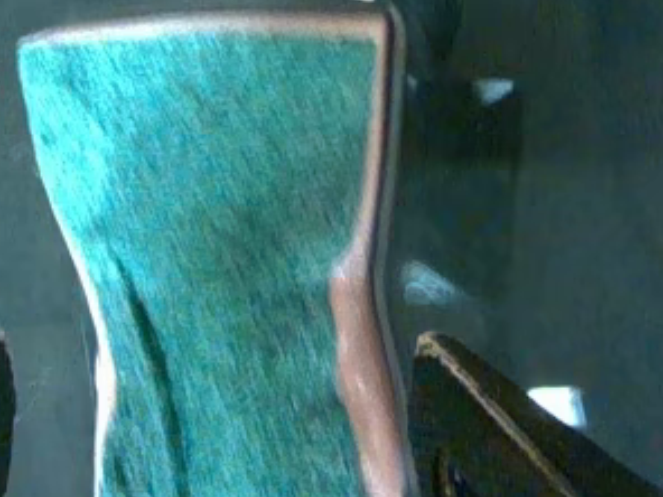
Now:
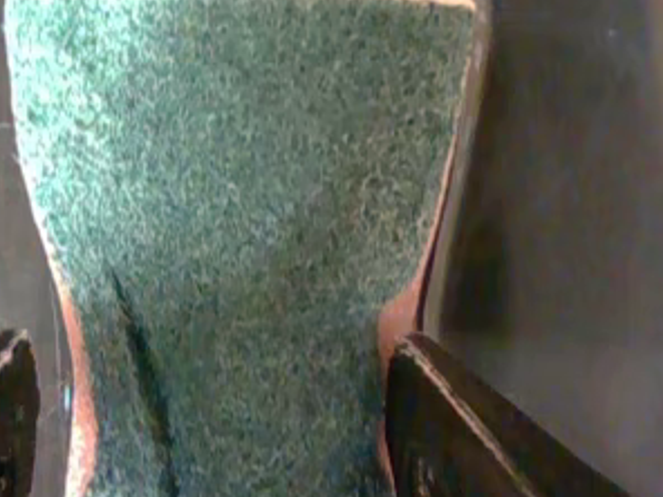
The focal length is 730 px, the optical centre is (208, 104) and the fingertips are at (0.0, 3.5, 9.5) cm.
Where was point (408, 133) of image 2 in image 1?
[330, 142]
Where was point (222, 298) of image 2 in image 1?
[195, 274]
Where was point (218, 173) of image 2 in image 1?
[186, 179]
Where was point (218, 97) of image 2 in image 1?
[182, 121]
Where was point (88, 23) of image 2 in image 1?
[83, 69]
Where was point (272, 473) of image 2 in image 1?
[243, 403]
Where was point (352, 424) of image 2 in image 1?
[308, 363]
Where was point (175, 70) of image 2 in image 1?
[149, 101]
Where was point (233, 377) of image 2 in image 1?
[208, 332]
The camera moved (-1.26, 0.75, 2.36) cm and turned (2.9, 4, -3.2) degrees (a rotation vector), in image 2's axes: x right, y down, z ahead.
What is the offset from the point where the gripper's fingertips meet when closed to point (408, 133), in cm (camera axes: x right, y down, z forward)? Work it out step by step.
Match in image 1: (330, 142)
Lens distortion: small
Corrected for the turn = (330, 142) rotated by (-2.9, -4, 3.2) degrees = (275, 184)
Disparity in x = 275 - 408 = -133 px
Pixels from centre = 275 - 208 = 67 px
Depth = (focal length * move right - pixels from centre * move ahead) / disparity = (730 * (-1.26) - 67 * 2.36) / (-133) = (-919.8 - 158.12) / (-133) = -1077.92 / (-133) = 8.1 cm
Right of the camera = (x - centre x) * depth / focal length = (408 - 208) * 8.1 / 730 = 2.2 cm
Down from the camera = (y - centre y) * depth / focal length = (133 - 104) * 8.1 / 730 = 0.3 cm
Offset = (right, down, depth) - fingertips = (2.2, 0.3, 8.1) - (0.0, 3.5, 9.5) = (2.2, -3.2, -1.4) cm
Between the fingers? no
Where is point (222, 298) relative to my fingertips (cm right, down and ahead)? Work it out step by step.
Match in image 1: (195, 274)
Lens distortion: small
Corrected for the turn = (195, 274) rotated by (-2.9, -4, 3.2) degrees = (133, 312)
Disparity in x = 133 - 222 = -89 px
Pixels from centre = 133 - 208 = -75 px
Depth = (focal length * move right - pixels from centre * move ahead) / disparity = (730 * (-1.26) - (-75) * 2.36) / (-89) = (-919.8 - (-177)) / (-89) = -742.8 / (-89) = 8.3 cm
Right of the camera = (x - centre x) * depth / focal length = (222 - 208) * 8.3 / 730 = 0.2 cm
Down from the camera = (y - centre y) * depth / focal length = (298 - 104) * 8.3 / 730 = 2.2 cm
Offset = (right, down, depth) - fingertips = (0.2, 2.2, 8.3) - (0.0, 3.5, 9.5) = (0.2, -1.3, -1.2) cm
Between the fingers? maybe
